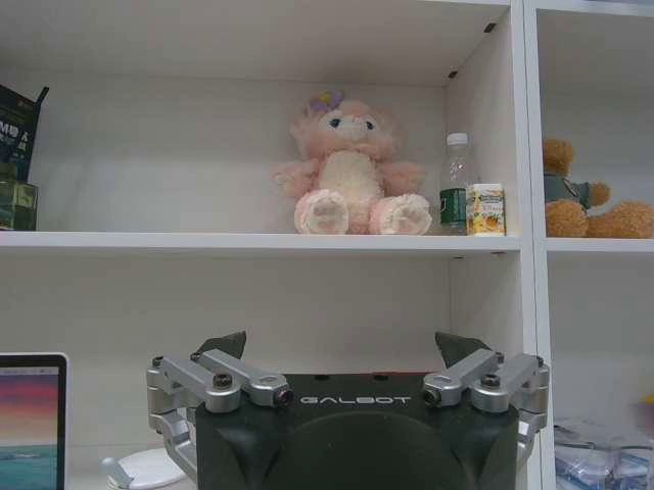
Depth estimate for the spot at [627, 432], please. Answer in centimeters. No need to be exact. 76
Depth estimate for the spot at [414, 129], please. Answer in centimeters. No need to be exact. 78
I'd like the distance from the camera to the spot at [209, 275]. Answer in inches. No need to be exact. 29
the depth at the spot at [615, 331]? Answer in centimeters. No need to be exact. 79
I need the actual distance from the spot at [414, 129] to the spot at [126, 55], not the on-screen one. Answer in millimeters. 534
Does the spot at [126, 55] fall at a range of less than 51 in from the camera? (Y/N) Y
